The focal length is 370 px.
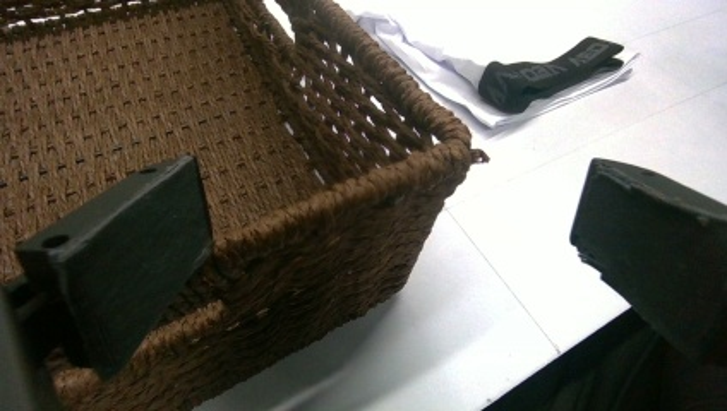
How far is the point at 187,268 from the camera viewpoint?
3.15 inches

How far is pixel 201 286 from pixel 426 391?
0.145 meters

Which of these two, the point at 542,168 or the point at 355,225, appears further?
the point at 542,168

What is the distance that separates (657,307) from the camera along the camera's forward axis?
2.73 inches

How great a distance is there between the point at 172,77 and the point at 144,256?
29.0cm

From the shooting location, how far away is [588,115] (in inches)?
12.66

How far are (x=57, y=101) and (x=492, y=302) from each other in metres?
0.344

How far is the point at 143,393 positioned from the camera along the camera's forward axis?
0.132 meters

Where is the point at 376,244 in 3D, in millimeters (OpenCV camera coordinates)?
(5, 14, 139)

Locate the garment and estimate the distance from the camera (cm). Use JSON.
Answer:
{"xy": [429, 59], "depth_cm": 33.3}

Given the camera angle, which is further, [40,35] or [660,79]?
[660,79]

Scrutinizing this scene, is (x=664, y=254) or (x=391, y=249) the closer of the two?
(x=664, y=254)

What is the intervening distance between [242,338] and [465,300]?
0.129m

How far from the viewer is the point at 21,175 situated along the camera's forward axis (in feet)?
0.785

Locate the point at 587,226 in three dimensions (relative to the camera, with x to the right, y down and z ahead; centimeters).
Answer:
(5.2, 0.5, 8.5)

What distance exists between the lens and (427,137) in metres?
0.133

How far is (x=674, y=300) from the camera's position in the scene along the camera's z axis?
66mm

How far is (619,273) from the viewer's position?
0.078 metres
